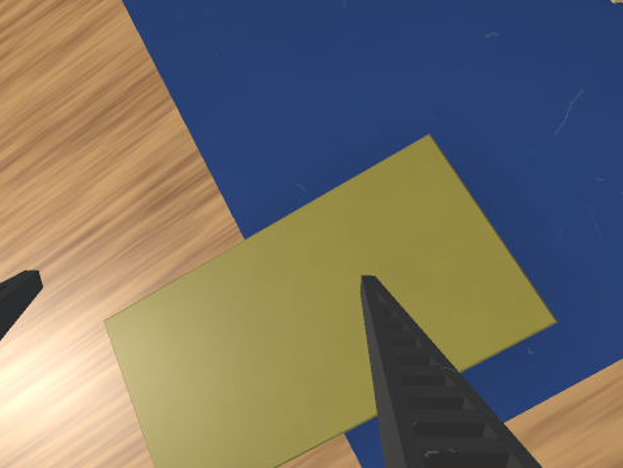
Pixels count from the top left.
**Is the camera more than 300 millimetres away from the box at (295,320)? True or false?**
False

**Please report the distance between the lens and the spot at (235,225). Report lengths in millimeters. Roughly is fine. Number only.**
246

**Which of the spot at (45,251) and the spot at (226,390) is at the front, depth-wise?**
spot at (226,390)

